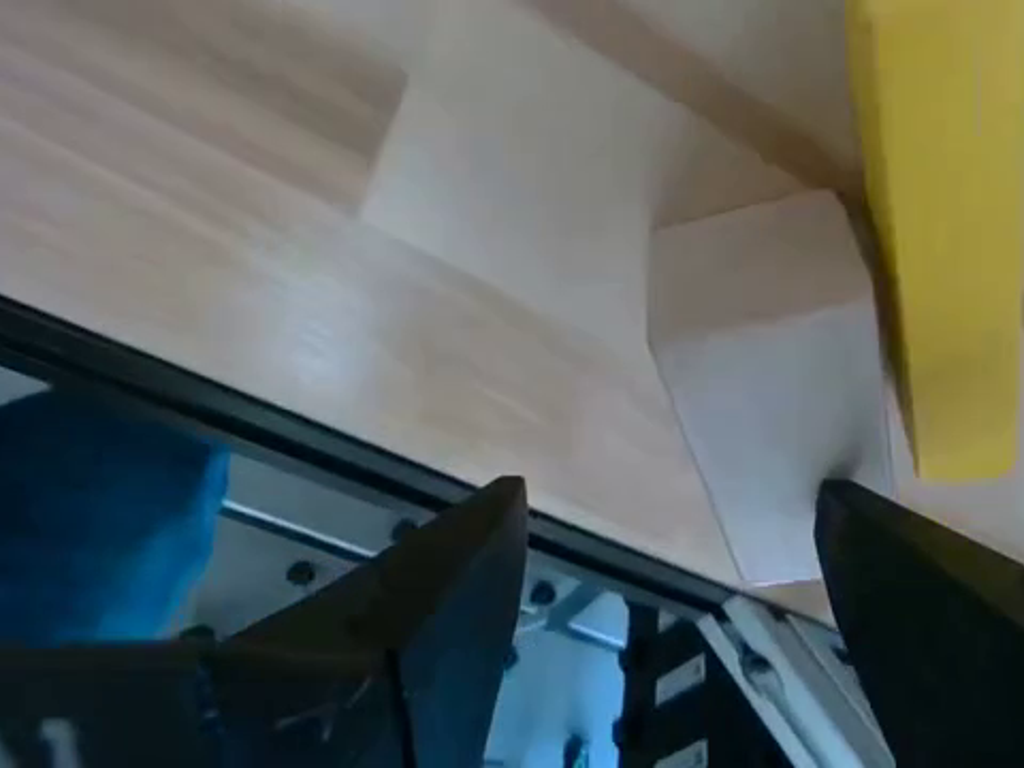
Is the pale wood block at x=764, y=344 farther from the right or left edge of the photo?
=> left
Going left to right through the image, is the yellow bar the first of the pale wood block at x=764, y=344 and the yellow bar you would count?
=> no
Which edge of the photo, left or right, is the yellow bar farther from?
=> left
